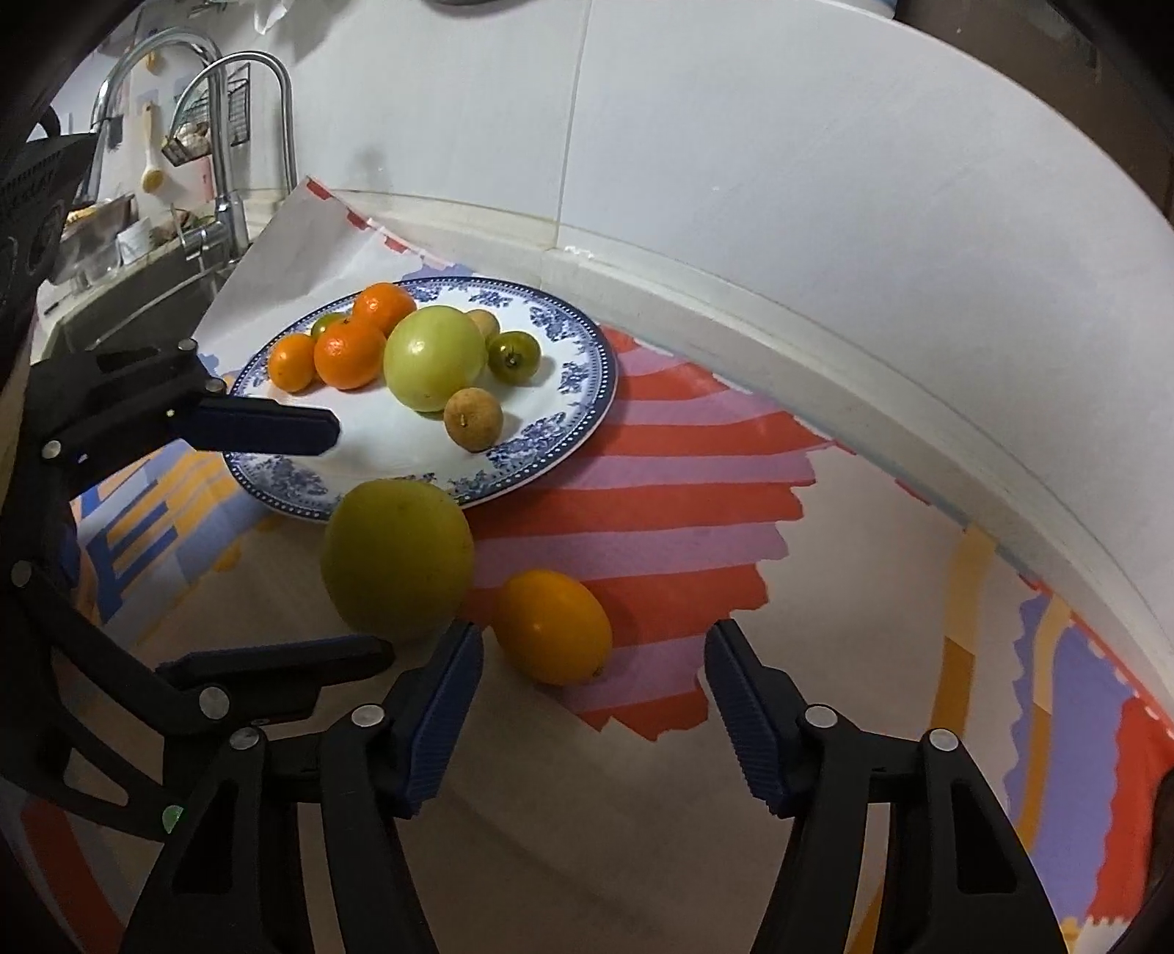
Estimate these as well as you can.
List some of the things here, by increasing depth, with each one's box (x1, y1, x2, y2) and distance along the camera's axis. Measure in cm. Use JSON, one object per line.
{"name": "green apple", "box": [384, 305, 486, 412], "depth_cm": 17.6}
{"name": "orange tangerine", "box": [267, 334, 315, 393], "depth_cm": 19.0}
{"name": "orange tangerine", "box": [313, 319, 385, 390], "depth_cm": 19.2}
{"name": "blue and white plate", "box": [225, 277, 617, 521], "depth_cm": 20.1}
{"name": "small green fruit", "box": [487, 331, 542, 385], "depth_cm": 21.1}
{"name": "orange tangerine", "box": [351, 282, 417, 338], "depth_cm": 21.7}

